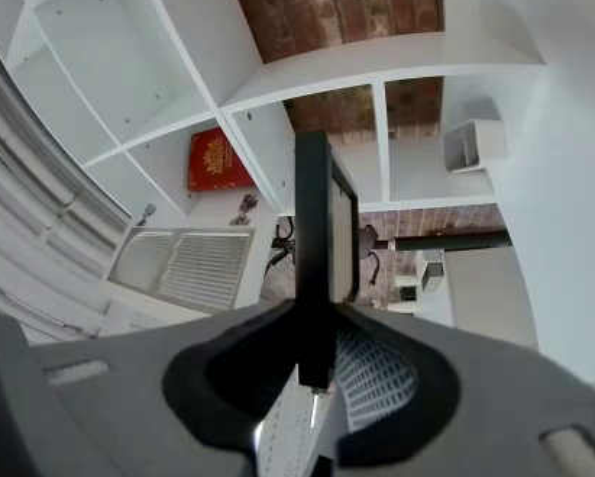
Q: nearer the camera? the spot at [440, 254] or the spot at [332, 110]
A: spot at [332, 110]
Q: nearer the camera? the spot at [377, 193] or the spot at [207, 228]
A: spot at [377, 193]
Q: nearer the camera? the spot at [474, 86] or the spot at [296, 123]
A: spot at [474, 86]
